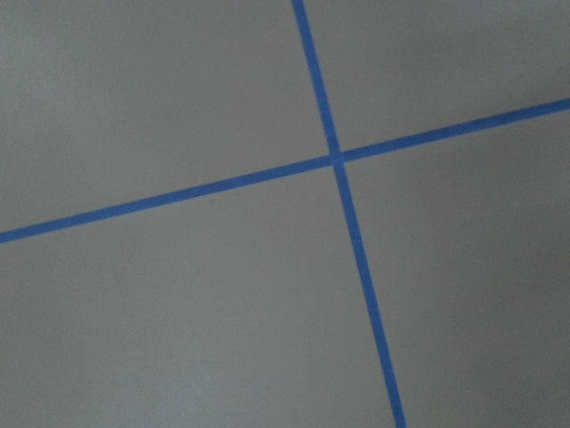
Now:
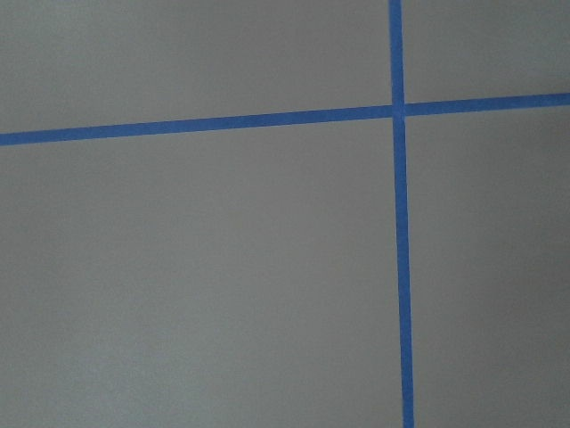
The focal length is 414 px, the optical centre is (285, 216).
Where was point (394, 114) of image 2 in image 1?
[333, 162]
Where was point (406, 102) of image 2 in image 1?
[342, 150]
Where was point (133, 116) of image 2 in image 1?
[102, 201]
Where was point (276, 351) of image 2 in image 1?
[265, 394]
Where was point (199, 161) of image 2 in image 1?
[167, 232]
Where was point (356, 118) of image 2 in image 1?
[300, 171]
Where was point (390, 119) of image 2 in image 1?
[331, 167]
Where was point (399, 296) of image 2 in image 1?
[369, 325]
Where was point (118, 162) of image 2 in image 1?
[96, 244]
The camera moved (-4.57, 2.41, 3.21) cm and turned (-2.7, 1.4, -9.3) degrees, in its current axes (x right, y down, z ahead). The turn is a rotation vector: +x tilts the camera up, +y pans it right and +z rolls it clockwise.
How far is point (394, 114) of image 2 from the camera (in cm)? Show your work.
In image 1: (333, 162)
Lens distortion: small
Corrected for the turn = (333, 162) rotated by (2.7, -1.4, 9.3) degrees = (333, 150)
Disparity in x = 333 - 394 = -61 px
Pixels from centre = 333 - 285 = 48 px
Depth = (focal length · move right - pixels from centre · move ahead) / disparity = (414 · (-4.57) - 48 · 3.21) / (-61) = (-1891.98 - 154.08) / (-61) = -2046.06 / (-61) = 33.5 cm
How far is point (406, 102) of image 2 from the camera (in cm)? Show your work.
In image 1: (342, 150)
Lens distortion: small
Corrected for the turn = (342, 150) rotated by (2.7, -1.4, 9.3) degrees = (344, 140)
Disparity in x = 344 - 406 = -62 px
Pixels from centre = 344 - 285 = 59 px
Depth = (focal length · move right - pixels from centre · move ahead) / disparity = (414 · (-4.57) - 59 · 3.21) / (-62) = (-1891.98 - 189.39) / (-62) = -2081.37 / (-62) = 33.6 cm
